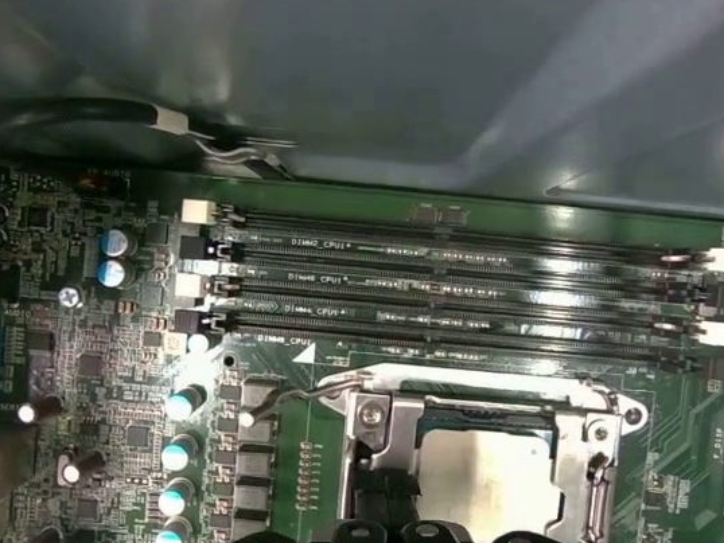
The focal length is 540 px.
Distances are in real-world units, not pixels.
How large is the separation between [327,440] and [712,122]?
12.8cm

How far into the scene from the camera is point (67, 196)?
16.3cm

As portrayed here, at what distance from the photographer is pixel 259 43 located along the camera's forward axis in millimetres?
80

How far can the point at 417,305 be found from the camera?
0.539 feet

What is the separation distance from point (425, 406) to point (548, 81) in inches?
4.21

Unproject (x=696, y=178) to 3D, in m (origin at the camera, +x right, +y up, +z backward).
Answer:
(0.078, 0.022, -0.125)

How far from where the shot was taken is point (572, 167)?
0.126 metres

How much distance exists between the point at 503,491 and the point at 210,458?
9.1cm

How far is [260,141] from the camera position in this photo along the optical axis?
0.139 meters

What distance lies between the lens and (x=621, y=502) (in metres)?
0.168

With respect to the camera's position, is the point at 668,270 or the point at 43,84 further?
the point at 668,270

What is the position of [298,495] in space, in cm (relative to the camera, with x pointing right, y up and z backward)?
(-2.0, -7.0, -16.5)

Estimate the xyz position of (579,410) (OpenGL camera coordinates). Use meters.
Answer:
(0.066, -0.043, -0.162)

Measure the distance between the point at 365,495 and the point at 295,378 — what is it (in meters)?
0.041

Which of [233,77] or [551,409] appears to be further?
[551,409]

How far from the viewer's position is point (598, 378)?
167 millimetres

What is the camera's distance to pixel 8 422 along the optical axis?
156mm

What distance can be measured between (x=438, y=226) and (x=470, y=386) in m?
0.050

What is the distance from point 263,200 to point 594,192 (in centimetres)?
9.7

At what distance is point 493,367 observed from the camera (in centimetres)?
16.5

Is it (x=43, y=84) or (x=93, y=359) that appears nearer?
(x=43, y=84)
